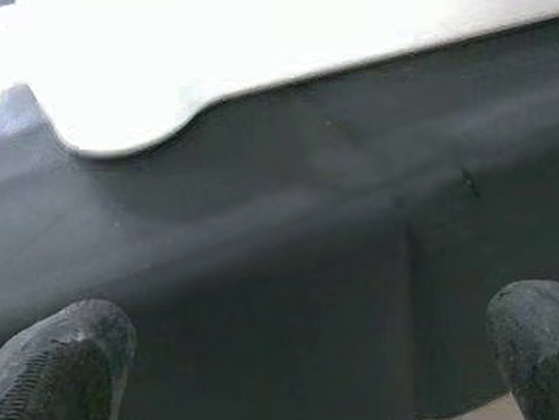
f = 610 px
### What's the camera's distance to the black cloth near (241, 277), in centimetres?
~18.8 centimetres

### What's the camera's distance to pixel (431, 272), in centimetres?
~20.8 centimetres

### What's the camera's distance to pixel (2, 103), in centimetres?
~26.9 centimetres

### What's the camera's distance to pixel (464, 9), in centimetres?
~23.0 centimetres

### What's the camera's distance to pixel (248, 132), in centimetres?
~21.9 centimetres

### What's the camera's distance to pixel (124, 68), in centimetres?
~21.7 centimetres

